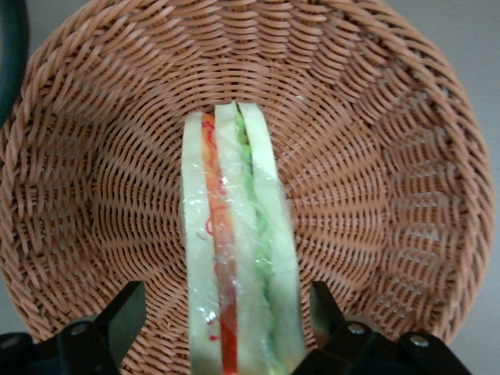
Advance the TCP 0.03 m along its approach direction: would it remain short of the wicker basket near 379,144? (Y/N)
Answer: Y.
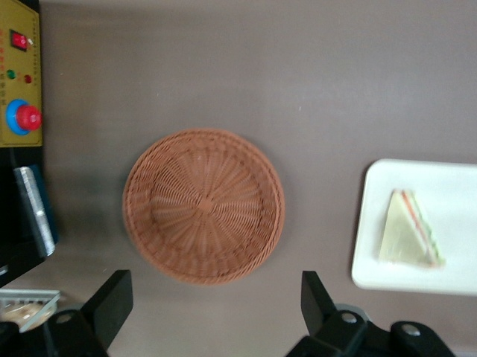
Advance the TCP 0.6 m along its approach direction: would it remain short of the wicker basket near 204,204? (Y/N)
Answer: N.
